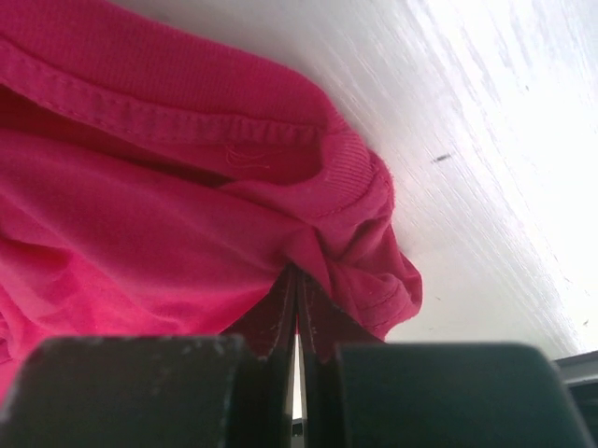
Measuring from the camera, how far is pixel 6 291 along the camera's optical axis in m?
0.150

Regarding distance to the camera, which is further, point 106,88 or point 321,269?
point 321,269

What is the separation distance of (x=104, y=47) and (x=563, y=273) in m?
0.180

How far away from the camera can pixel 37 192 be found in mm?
111

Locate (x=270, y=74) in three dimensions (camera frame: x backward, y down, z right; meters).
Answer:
(-0.091, -0.039, -0.007)

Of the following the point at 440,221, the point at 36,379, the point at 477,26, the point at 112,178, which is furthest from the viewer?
the point at 440,221

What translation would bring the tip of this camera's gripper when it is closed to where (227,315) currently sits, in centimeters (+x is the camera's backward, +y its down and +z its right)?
(-0.6, 1.9, -3.0)

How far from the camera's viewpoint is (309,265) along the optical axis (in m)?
0.126

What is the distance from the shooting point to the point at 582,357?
0.206m

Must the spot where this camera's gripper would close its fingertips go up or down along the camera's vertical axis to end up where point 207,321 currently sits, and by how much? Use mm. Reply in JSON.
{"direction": "down", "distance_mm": 23}

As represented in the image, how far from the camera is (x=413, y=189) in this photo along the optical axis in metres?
0.119

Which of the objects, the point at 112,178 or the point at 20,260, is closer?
the point at 112,178

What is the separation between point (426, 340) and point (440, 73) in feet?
0.480

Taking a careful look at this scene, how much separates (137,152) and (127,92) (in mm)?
20

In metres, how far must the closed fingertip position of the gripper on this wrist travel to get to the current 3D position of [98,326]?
0.103

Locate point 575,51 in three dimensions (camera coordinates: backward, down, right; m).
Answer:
(-0.087, -0.043, 0.066)

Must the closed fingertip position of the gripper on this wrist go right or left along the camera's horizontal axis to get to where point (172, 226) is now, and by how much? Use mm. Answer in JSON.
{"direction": "left", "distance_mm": 41}

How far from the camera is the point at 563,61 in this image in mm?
88

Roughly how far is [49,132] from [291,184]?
7.0cm

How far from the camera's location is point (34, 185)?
10.9 cm

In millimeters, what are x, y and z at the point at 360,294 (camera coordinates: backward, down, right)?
(-137, 25, 23)

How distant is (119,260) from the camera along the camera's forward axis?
0.412ft

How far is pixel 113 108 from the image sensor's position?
0.305 feet

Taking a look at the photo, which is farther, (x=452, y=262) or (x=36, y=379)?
(x=452, y=262)

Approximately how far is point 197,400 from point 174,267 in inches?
4.18

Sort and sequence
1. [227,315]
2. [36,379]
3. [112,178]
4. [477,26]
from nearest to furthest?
[36,379] → [477,26] → [112,178] → [227,315]
